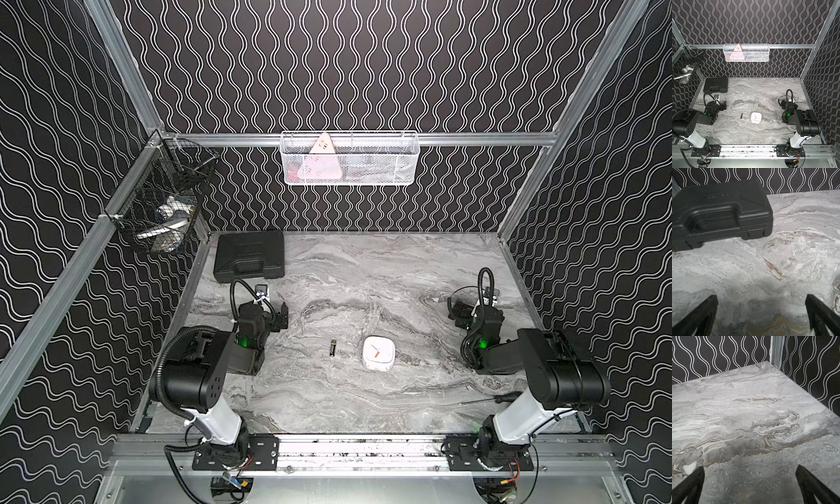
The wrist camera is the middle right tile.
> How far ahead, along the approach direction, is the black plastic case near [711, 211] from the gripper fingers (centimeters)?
Close to 14.5 centimeters.
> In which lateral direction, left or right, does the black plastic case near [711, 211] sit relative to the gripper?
Looks like left.
